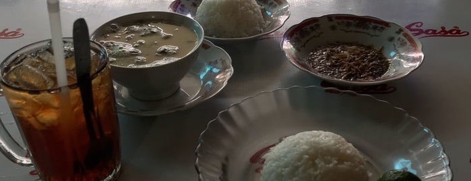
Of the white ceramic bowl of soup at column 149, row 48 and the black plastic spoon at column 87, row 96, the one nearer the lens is the black plastic spoon.
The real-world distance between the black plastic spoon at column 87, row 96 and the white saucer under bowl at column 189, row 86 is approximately 8.0 in.
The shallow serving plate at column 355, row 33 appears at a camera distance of 36.6 in.
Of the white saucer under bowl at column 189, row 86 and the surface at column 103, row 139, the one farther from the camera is the white saucer under bowl at column 189, row 86.
